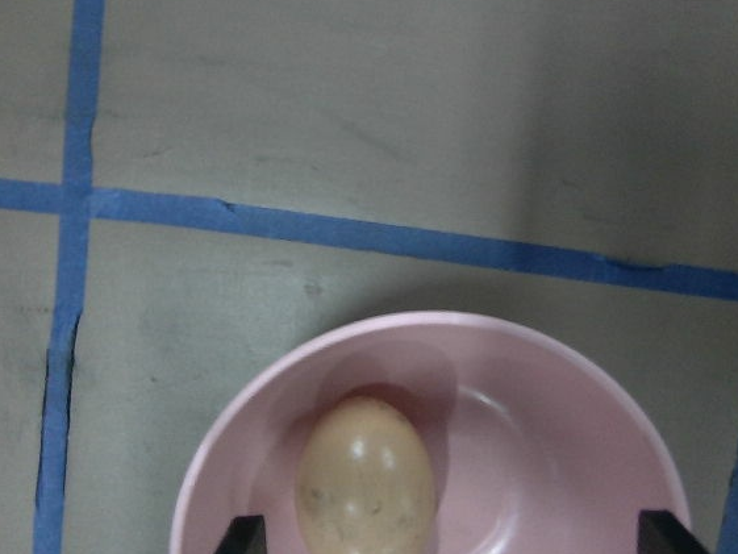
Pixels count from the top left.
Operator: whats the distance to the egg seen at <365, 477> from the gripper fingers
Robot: roughly 2.8 cm
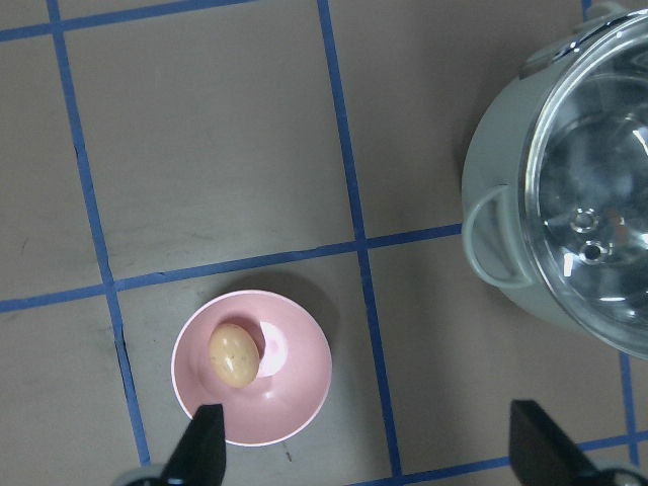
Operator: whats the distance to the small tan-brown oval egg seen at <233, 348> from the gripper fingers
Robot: roughly 26.9 cm
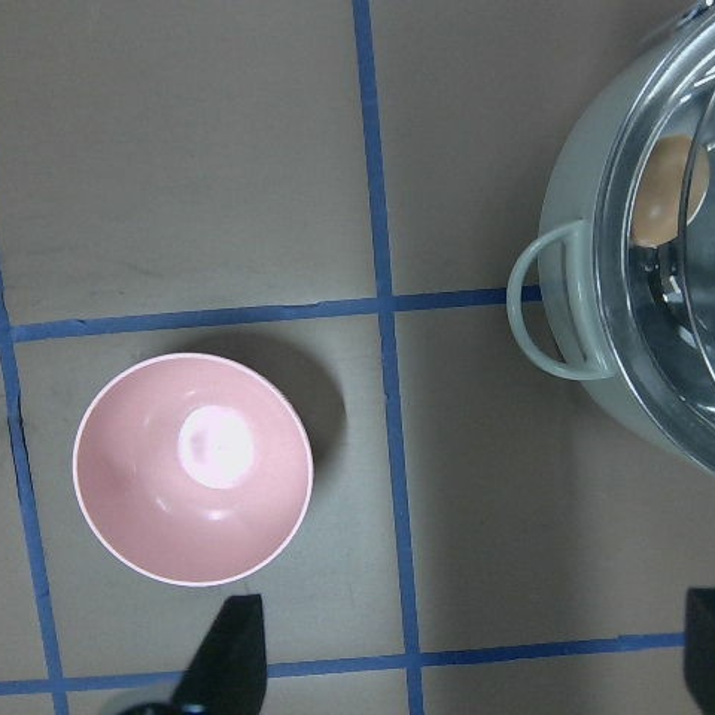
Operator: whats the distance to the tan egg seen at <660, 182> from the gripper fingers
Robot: roughly 26.0 cm
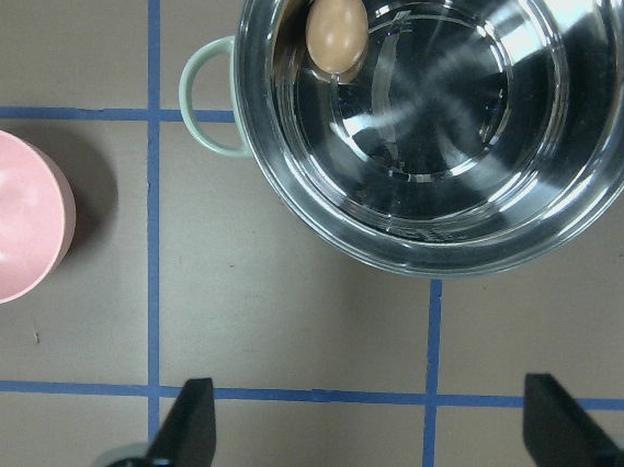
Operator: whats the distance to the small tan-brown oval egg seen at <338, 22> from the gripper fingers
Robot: roughly 24.9 cm
